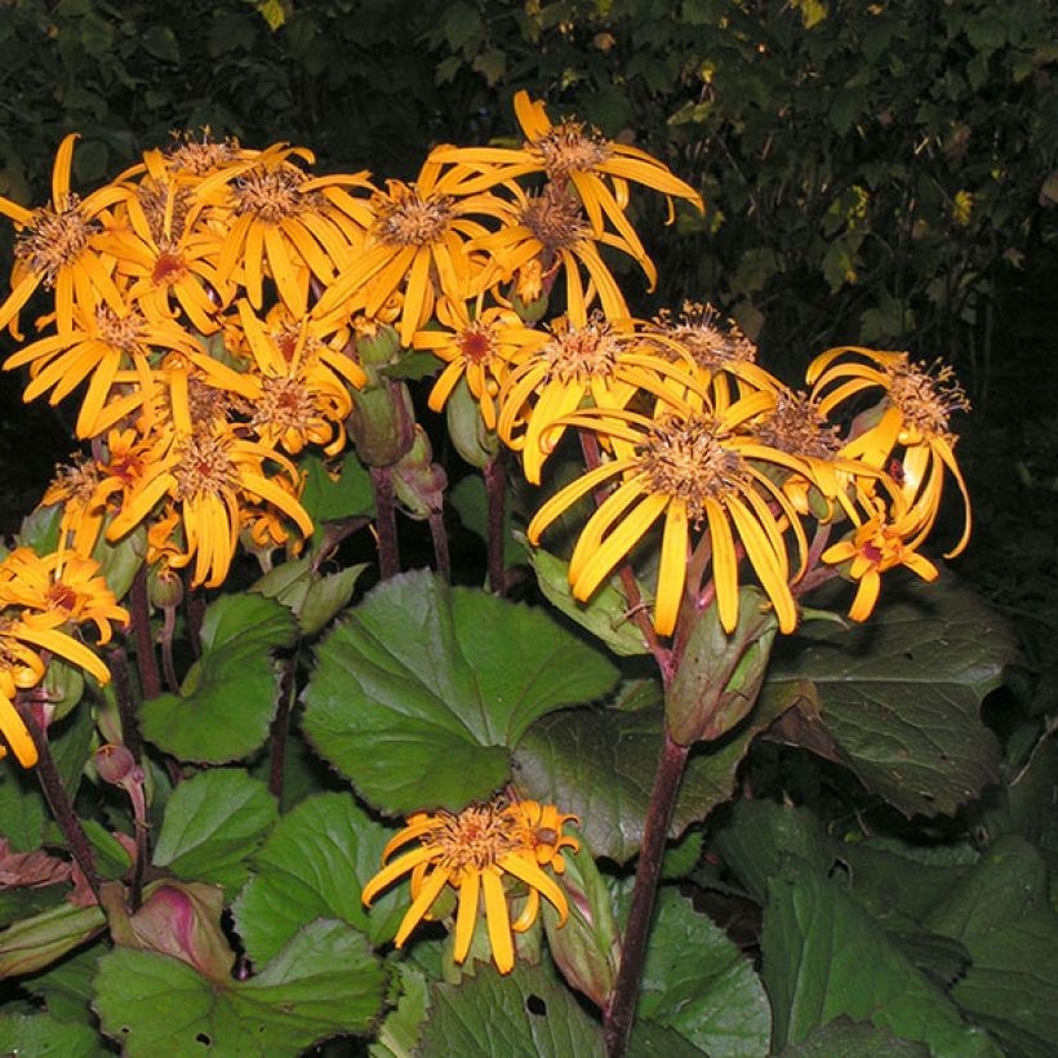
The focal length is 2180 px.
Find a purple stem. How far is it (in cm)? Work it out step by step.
Pixel: (58, 795)
Edges: (17, 694), (97, 896)
Apparent size = sqrt((97 - 17)^2 + (896 - 694)^2) = 217 px
Actual size: about 7.7 cm
Distance = focal length * actual size / apparent size = 2180 * 7.7 / 217 = 77.4 cm
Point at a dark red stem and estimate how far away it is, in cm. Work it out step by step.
Pixel: (143, 636)
Edges: (139, 567), (150, 697)
Apparent size = sqrt((150 - 139)^2 + (697 - 567)^2) = 130 px
Actual size: about 5.2 cm
Distance = focal length * actual size / apparent size = 2180 * 5.2 / 130 = 87.2 cm
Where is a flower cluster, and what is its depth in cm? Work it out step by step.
Pixel: (736, 461)
Edges: (499, 426), (968, 499)
Apparent size = sqrt((968 - 499)^2 + (499 - 426)^2) = 475 px
Actual size: about 16.2 cm
Distance = focal length * actual size / apparent size = 2180 * 16.2 / 475 = 74.3 cm
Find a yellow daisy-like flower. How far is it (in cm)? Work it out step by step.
Pixel: (688, 502)
Edges: (561, 489), (801, 530)
Apparent size = sqrt((801 - 561)^2 + (530 - 489)^2) = 243 px
Actual size: about 8.0 cm
Distance = focal length * actual size / apparent size = 2180 * 8.0 / 243 = 71.8 cm
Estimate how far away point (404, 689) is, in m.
0.863
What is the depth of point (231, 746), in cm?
81.0
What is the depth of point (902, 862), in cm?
95.2
